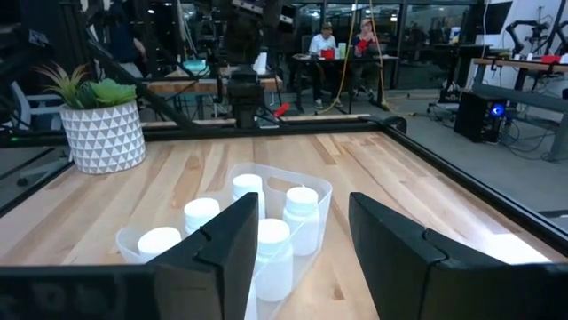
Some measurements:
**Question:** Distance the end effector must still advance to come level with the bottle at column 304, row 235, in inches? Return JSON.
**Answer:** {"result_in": 5.6}

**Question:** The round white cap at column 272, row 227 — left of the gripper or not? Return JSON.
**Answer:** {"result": true}

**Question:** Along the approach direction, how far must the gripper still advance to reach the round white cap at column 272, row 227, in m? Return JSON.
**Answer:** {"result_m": 0.134}

